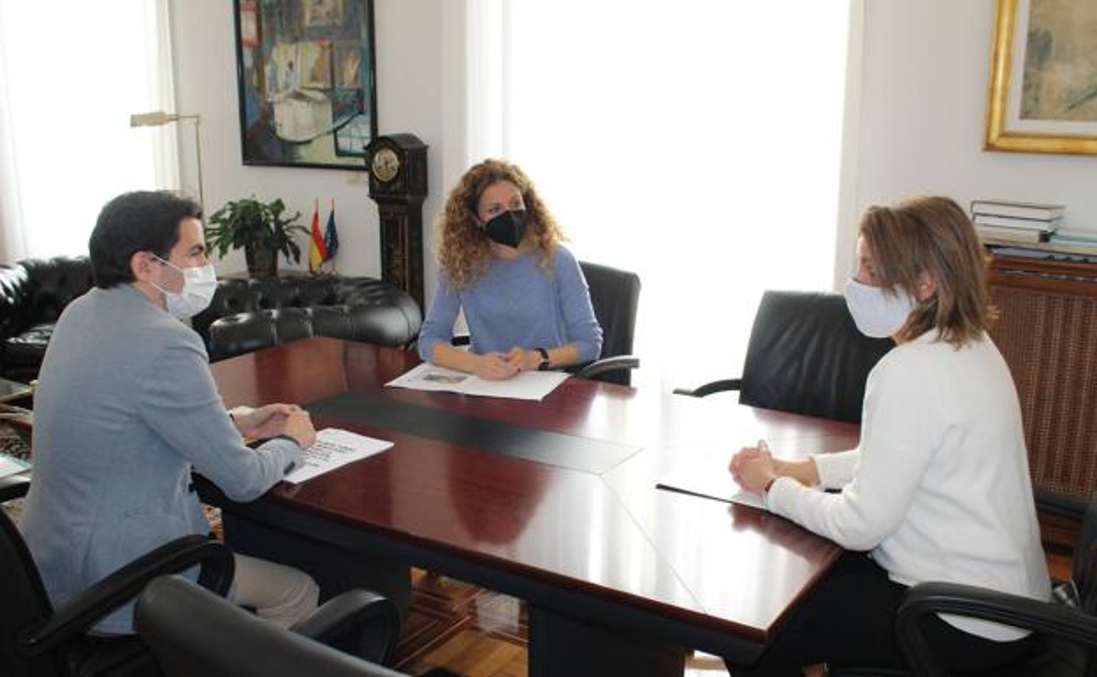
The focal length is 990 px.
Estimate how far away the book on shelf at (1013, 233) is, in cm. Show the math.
Opposite edges: (977, 233), (1049, 237)
True size ≈ 22.5 cm
Size in the image = √((1049 - 977)² + (237 - 233)²) = 72 px
Depth = focal length · true size / size in the image = 990 · 22.5 / 72 = 309.4 cm
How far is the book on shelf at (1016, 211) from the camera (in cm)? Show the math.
Opposite edges: (969, 207), (1063, 213)
True size ≈ 29.7 cm
Size in the image = √((1063 - 969)² + (213 - 207)²) = 94 px
Depth = focal length · true size / size in the image = 990 · 29.7 / 94 = 312.8 cm
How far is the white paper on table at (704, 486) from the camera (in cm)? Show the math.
Opposite edges: (654, 484), (766, 505)
True size ≈ 21.7 cm
Size in the image = √((766 - 654)² + (505 - 484)²) = 114 px
Depth = focal length · true size / size in the image = 990 · 21.7 / 114 = 188.4 cm
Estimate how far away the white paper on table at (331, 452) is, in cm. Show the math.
Opposite edges: (286, 481), (391, 442)
True size ≈ 23.6 cm
Size in the image = √((391 - 286)² + (481 - 442)²) = 112 px
Depth = focal length · true size / size in the image = 990 · 23.6 / 112 = 208.6 cm
